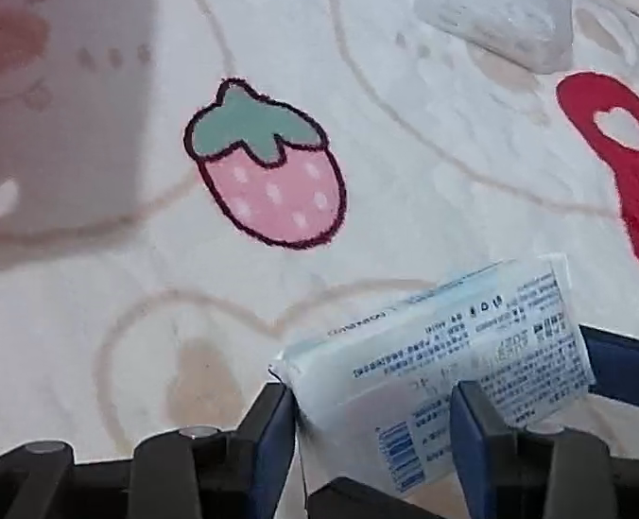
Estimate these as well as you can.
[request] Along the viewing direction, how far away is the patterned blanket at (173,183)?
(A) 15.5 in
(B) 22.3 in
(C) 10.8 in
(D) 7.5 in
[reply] (C) 10.8 in
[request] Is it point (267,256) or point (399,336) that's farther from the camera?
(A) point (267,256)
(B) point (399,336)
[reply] (A) point (267,256)
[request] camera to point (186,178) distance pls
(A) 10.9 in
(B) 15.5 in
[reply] (A) 10.9 in
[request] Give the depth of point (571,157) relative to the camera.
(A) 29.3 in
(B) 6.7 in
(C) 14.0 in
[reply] (C) 14.0 in
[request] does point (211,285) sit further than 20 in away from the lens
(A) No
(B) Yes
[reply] (A) No
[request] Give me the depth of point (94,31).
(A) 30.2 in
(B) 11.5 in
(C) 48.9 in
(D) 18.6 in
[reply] (B) 11.5 in
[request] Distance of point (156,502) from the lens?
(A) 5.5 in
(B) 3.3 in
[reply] (B) 3.3 in
